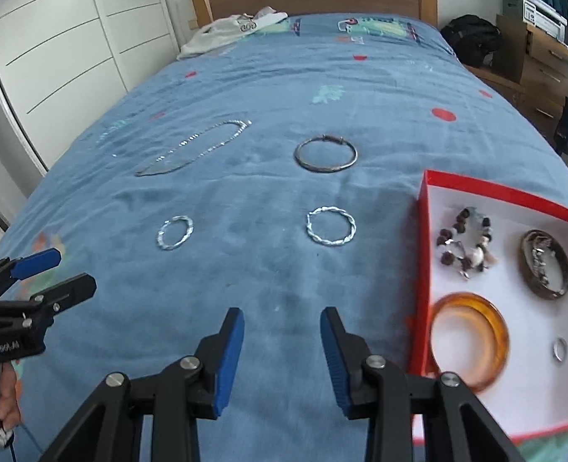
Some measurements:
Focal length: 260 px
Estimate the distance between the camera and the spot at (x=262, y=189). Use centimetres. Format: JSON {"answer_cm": 24.8}
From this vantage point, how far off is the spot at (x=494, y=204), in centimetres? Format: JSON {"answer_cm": 18.3}
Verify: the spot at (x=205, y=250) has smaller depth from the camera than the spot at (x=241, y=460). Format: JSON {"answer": false}
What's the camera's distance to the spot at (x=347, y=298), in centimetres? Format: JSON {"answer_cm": 16.3}
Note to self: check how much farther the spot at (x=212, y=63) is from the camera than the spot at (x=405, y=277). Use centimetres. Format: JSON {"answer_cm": 59.1}
